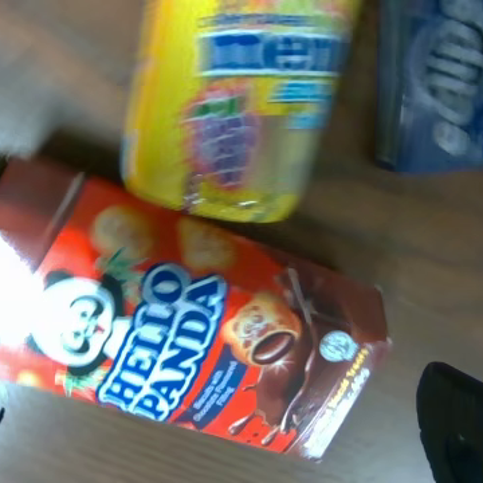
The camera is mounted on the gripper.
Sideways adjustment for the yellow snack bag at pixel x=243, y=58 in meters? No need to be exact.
Right 0.01 metres.
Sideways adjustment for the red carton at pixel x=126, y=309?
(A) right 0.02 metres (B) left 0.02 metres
B
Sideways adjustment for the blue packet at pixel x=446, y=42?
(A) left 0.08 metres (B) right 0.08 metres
B
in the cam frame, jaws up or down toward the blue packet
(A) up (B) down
A
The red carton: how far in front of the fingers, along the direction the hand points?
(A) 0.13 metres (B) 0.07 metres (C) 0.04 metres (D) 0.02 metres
C
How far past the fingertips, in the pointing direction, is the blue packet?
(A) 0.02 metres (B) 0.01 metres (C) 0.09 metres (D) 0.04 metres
C
